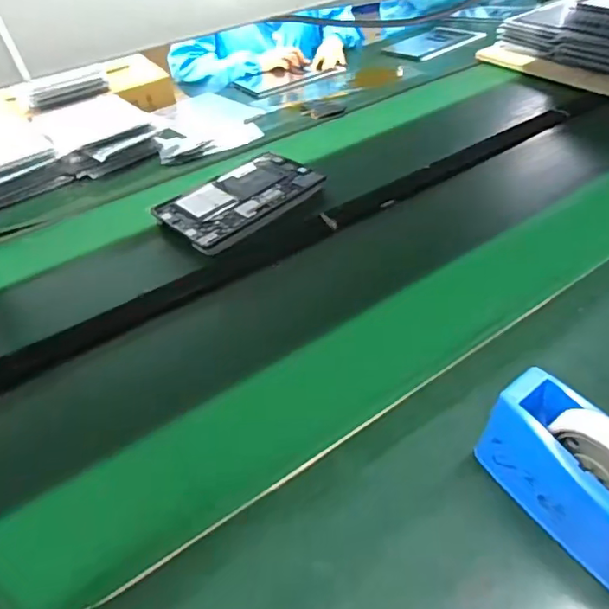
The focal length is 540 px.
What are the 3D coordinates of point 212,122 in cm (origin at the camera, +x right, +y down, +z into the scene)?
(-20.7, -41.7, 116.7)

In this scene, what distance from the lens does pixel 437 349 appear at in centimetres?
61.8

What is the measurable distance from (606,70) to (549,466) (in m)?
1.006

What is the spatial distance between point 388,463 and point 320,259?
1.099 feet

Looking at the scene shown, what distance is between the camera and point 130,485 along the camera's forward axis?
0.561 m

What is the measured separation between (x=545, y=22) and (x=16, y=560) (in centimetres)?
139.3

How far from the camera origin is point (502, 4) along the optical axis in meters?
1.782

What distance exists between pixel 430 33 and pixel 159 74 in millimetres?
854

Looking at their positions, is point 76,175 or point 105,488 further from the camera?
point 76,175

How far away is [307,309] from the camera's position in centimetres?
81.0

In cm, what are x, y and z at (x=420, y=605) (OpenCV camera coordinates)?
(9.6, 23.6, 47.8)

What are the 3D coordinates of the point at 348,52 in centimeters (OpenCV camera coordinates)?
(13.2, -76.1, 150.2)

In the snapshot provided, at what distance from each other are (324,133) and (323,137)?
0.011 m

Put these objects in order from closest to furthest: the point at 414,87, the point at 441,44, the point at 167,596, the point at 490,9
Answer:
the point at 167,596, the point at 414,87, the point at 441,44, the point at 490,9

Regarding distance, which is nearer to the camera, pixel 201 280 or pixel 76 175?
pixel 201 280

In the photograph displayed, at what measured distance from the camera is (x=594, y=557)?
1.441ft

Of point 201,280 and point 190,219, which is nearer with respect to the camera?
point 201,280

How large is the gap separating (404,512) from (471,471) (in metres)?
0.075

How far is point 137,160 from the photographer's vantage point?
1043 millimetres

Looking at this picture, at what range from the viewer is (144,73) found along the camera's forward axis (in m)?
1.310

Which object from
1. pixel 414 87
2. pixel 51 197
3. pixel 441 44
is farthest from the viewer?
pixel 441 44

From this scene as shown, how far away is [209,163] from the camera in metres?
1.028

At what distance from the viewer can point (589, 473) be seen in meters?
0.430
